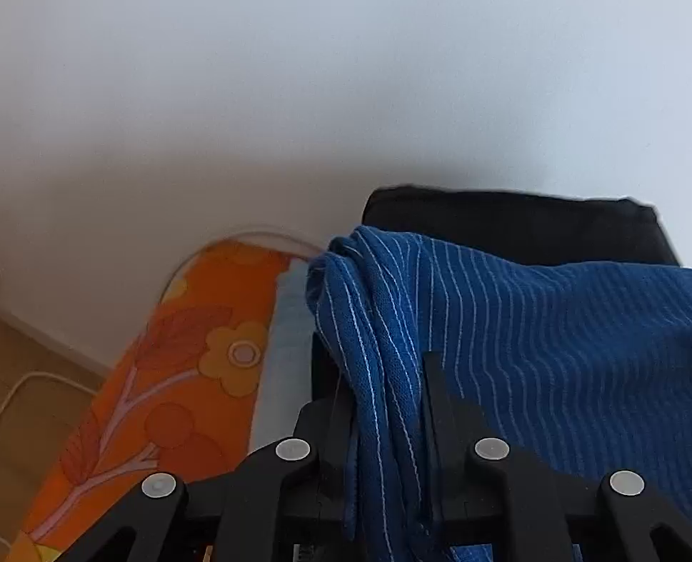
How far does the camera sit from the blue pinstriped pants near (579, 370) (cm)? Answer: Roughly 15.0 centimetres from the viewpoint.
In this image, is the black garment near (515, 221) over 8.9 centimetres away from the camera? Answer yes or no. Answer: Yes
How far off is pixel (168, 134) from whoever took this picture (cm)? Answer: It's roughly 35.6 centimetres from the lens.
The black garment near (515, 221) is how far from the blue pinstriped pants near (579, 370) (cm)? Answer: Roughly 9.7 centimetres.
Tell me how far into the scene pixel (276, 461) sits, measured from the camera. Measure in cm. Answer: 8.3 centimetres or so.
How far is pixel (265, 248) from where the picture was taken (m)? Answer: That's 0.395 metres.
